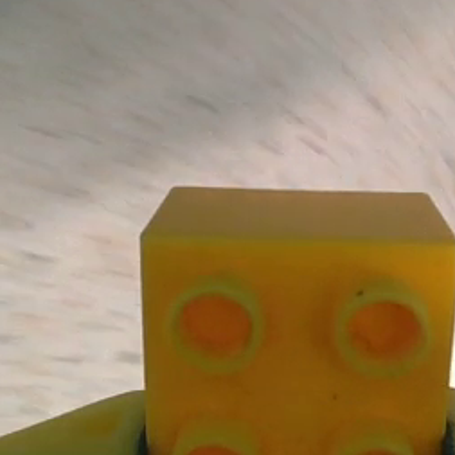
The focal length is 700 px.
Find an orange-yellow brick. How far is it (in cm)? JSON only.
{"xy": [267, 403], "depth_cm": 7.1}
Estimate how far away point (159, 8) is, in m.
0.188
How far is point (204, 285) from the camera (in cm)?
7.0
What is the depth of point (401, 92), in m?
0.196
